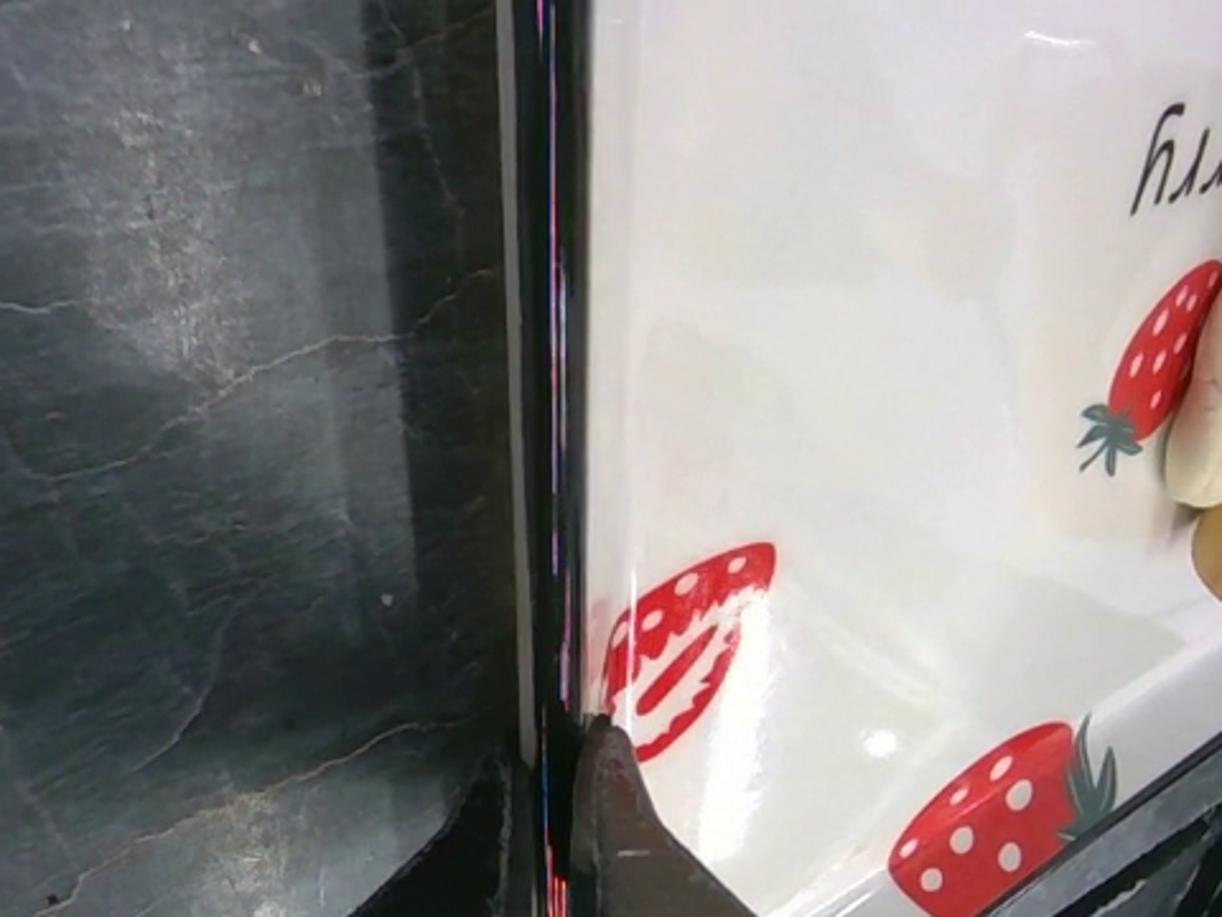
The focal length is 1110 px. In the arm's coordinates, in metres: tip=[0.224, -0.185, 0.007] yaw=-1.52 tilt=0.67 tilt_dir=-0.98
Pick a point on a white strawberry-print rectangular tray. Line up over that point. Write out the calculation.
White strawberry-print rectangular tray: at (930, 197)
Spot straight below the gripper: (539, 736)
Error right in the image ≈ 0.060 m
Error up in the image ≈ 0.064 m
Image right, in the arm's axes = (cos(yaw), sin(yaw)) = (cos(-1.52), sin(-1.52)) = (0.051, -0.999)
Image up, in the arm's axes = (-sin(yaw), cos(yaw)) = (0.999, 0.051)
Move = error right * image right + error up * image up = 0.060 * (0.051, -0.999) + 0.064 * (0.999, 0.051) = (0.067, -0.057) m
Goal = tip + move = (0.224, -0.185) + (0.067, -0.057) = (0.291, -0.242) m
Distance to move = sqrt(0.067^2 + (-0.057)^2) = 0.088 m
Lined up before moving (within 0.02 m)? 0.088 >= 0.02, so no
